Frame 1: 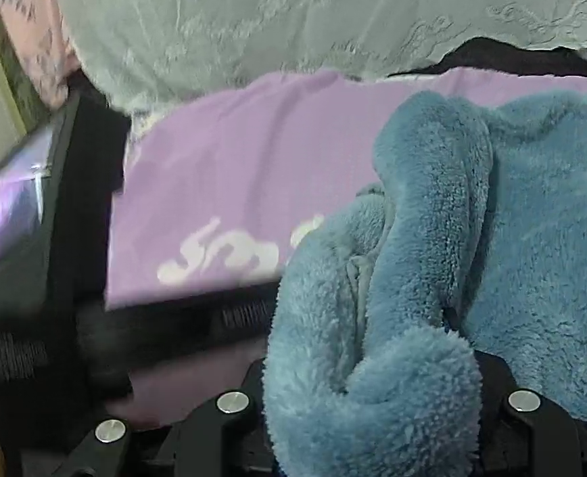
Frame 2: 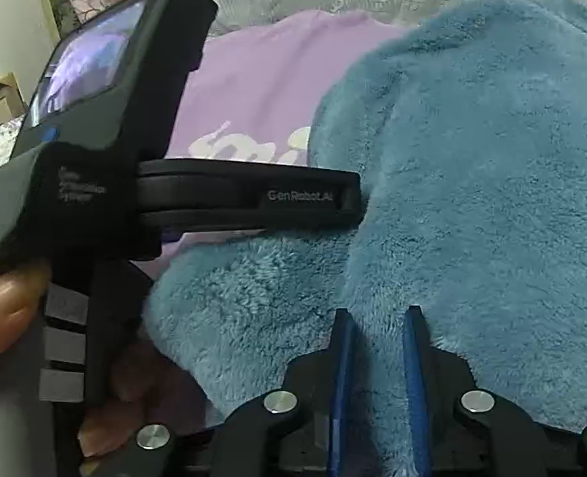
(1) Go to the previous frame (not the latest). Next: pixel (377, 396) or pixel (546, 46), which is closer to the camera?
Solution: Pixel (377, 396).
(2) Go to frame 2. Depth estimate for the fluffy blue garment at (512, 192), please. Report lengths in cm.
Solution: 11.6 cm.
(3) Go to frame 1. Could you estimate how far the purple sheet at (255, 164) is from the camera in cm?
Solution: 40.1 cm.
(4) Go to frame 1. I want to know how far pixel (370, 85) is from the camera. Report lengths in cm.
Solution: 47.4 cm.
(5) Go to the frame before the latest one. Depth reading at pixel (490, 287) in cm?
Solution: 10.4 cm.
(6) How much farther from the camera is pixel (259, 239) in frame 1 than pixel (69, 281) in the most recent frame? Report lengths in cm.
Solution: 19.4 cm.
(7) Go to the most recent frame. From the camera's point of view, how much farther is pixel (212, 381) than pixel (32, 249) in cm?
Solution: 3.7 cm.
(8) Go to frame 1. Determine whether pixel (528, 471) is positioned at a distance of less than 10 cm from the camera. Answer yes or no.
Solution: Yes.
